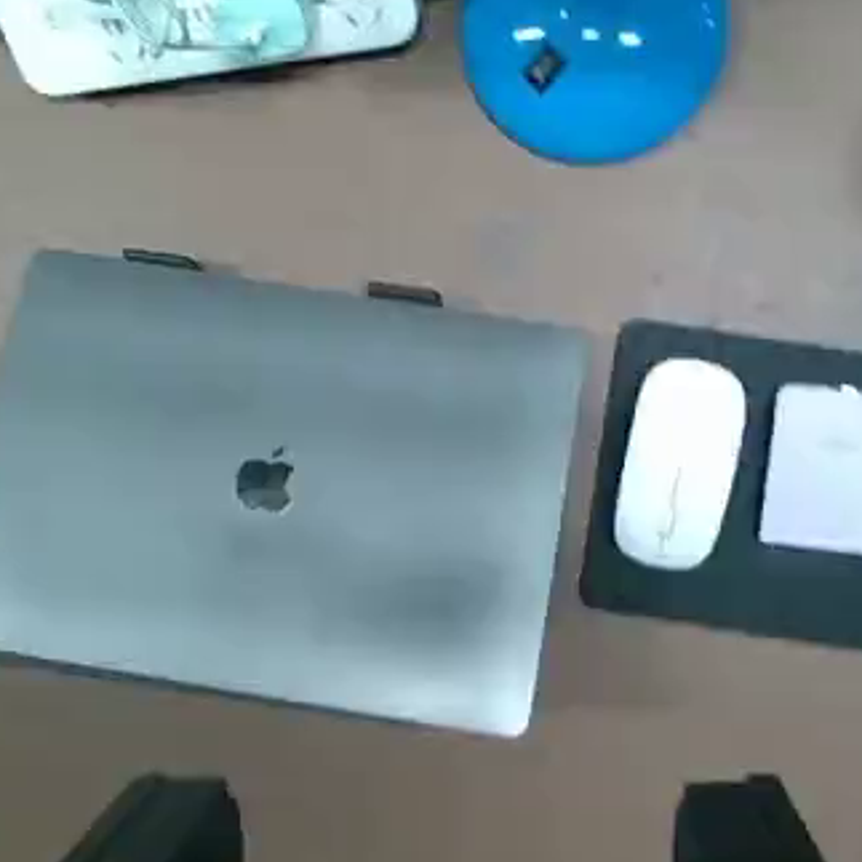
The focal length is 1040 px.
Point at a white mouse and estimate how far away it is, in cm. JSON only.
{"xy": [679, 460], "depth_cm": 54.4}
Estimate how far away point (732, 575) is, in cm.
57.6
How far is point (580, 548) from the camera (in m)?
0.58
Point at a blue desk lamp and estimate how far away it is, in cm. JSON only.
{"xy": [593, 22], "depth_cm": 53.0}
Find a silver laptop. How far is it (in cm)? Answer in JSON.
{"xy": [270, 489], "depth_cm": 52.7}
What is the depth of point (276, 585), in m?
0.52
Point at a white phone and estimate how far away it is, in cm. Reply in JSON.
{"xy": [844, 473], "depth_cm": 55.8}
